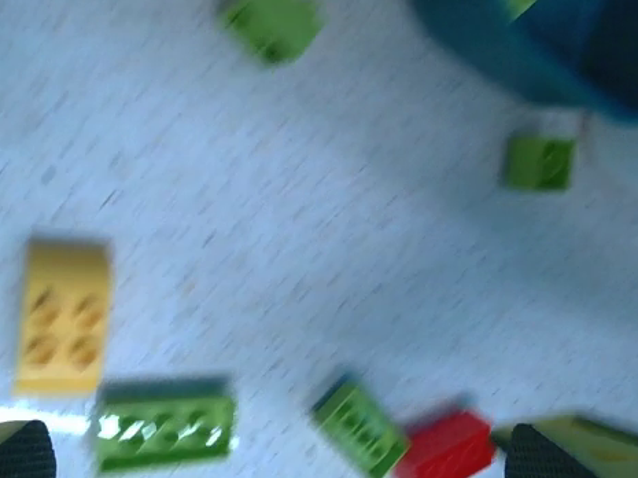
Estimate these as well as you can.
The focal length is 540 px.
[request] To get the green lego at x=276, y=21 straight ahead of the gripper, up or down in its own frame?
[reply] Up.
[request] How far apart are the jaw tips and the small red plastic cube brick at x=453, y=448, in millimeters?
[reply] 261 mm.
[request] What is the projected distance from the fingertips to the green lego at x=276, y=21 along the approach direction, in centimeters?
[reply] 15.6 cm.
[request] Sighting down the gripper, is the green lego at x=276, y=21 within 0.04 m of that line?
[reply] No.
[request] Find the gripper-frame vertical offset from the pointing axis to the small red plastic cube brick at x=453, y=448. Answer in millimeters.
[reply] Down: 174 mm.
